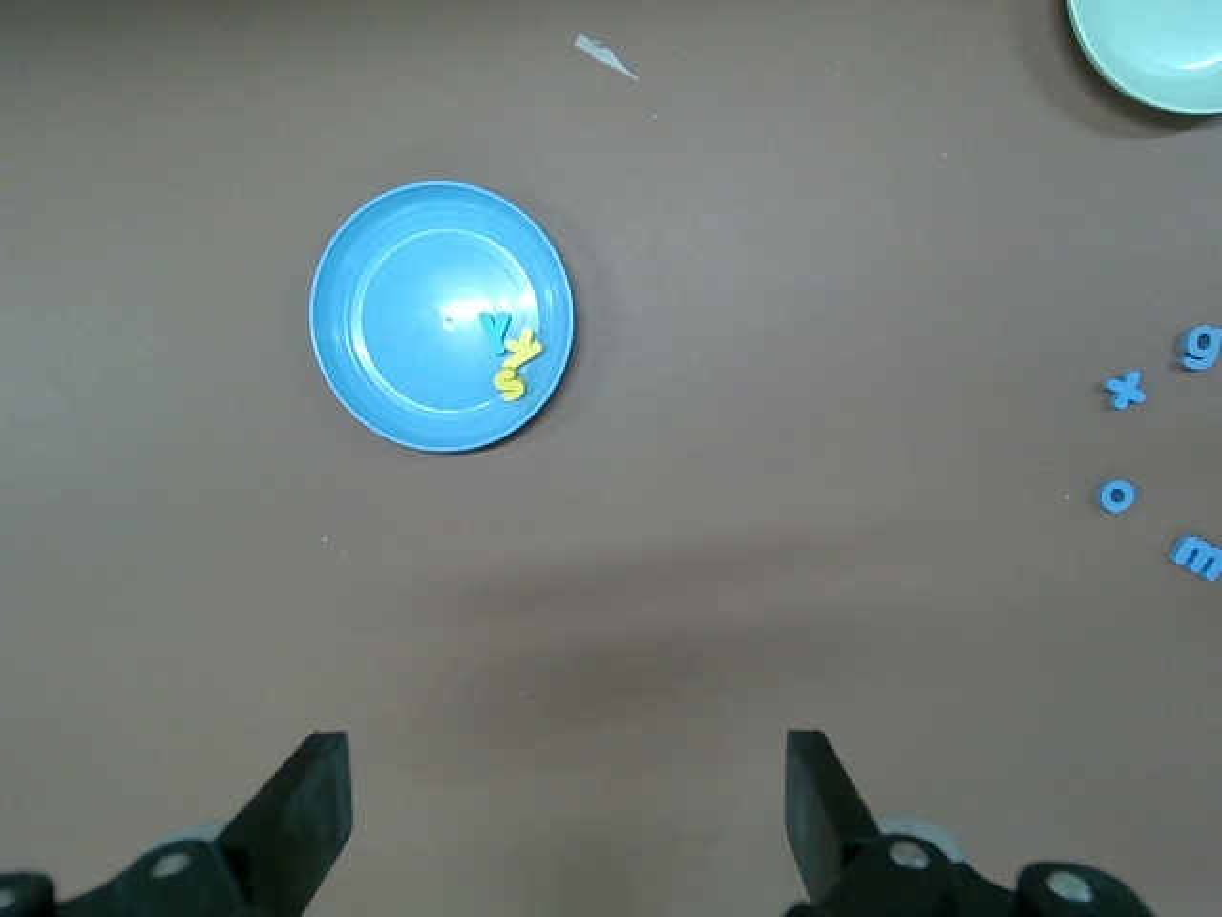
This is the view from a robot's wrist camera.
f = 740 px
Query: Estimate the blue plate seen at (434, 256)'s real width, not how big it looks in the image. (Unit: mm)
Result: 196 mm
